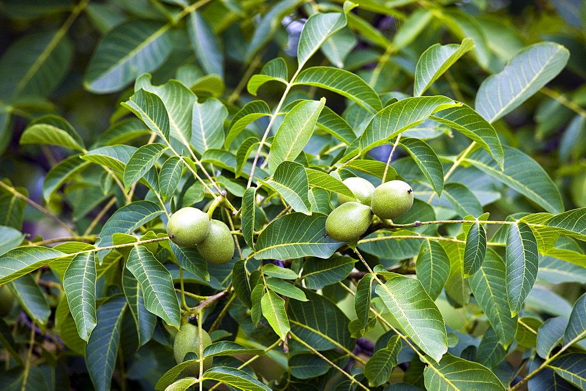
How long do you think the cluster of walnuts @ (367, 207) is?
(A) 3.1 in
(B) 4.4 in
A
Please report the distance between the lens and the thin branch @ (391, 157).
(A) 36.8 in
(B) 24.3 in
B
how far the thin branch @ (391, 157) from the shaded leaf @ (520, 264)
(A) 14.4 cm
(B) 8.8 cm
A
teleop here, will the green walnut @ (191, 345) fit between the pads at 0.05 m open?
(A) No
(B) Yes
B
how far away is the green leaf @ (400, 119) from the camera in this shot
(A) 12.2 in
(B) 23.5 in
B
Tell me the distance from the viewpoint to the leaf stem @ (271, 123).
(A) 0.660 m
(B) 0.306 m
A
